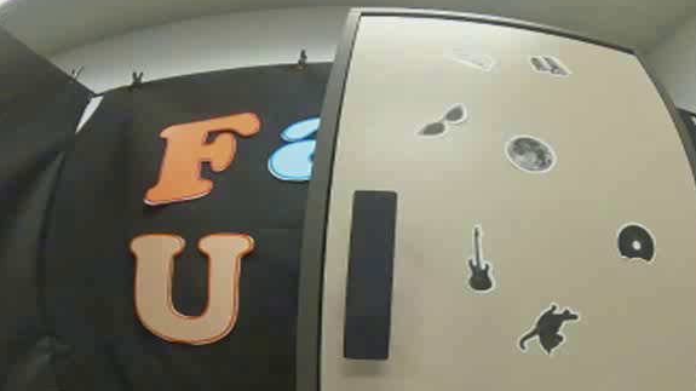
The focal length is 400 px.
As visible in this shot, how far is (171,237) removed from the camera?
0.864 m

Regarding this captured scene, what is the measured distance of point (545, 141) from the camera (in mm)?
334

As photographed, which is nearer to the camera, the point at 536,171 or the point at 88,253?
the point at 536,171

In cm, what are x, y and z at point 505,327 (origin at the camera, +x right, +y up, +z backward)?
(12.4, -11.4, -26.5)

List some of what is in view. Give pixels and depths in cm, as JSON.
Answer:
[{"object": "dark vertical handle", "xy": [369, 274], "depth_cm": 28.0}, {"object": "pale door", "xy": [512, 316], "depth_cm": 26.8}]

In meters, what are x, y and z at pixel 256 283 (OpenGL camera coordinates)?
(-0.212, -0.219, -0.828)

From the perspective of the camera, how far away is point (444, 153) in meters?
0.334

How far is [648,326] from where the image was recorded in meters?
0.248

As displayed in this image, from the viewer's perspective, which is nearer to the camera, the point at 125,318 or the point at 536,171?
the point at 536,171

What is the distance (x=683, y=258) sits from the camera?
0.873ft

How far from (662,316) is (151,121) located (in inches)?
46.48

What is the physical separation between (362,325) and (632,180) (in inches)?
12.14

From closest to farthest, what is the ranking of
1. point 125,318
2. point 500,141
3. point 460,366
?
point 460,366 → point 500,141 → point 125,318

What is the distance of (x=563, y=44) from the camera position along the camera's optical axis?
0.402 m

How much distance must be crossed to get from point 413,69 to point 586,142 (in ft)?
0.643

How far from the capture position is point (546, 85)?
36.7 centimetres

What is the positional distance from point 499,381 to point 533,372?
3.1cm

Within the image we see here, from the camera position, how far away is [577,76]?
372 mm
